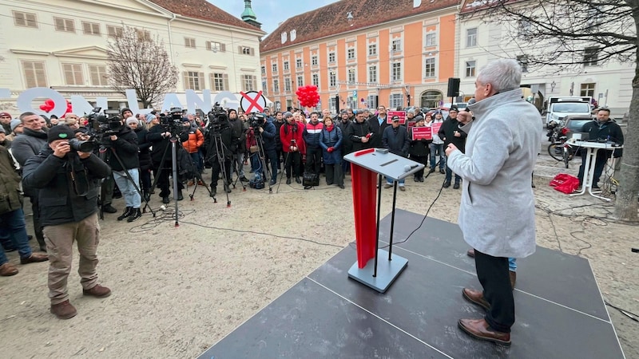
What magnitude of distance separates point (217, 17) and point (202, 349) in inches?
1377

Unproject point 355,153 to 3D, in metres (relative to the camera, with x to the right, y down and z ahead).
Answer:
(0.31, -0.22, 2.54)

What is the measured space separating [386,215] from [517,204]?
3.09m

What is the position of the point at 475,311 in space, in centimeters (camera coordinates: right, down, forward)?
(126, 107, 238)

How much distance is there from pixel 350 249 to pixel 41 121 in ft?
14.3

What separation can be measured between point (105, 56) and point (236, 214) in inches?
1037

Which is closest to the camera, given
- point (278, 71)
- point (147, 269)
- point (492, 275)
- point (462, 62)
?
point (492, 275)

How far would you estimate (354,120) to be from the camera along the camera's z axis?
24.1 ft

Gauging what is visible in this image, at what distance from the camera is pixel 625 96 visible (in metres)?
23.4

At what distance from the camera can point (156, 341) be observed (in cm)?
248

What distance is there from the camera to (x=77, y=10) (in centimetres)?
2298

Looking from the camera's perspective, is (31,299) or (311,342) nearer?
(311,342)

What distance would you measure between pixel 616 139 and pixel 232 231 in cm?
740

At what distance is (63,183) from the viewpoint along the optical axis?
270cm

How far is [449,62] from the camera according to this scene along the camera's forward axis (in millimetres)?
31859

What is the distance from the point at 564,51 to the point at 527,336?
5.80 meters

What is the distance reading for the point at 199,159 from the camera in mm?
7816

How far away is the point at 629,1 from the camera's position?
4203mm

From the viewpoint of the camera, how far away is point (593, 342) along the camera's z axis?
2033mm

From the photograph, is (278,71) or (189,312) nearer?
(189,312)

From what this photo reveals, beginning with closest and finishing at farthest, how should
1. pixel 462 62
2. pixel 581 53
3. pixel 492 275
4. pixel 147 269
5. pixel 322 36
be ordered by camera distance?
pixel 492 275 → pixel 147 269 → pixel 581 53 → pixel 462 62 → pixel 322 36

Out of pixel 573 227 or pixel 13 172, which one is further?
pixel 573 227

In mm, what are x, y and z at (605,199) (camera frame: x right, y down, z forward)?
(5316, 379, 5500)
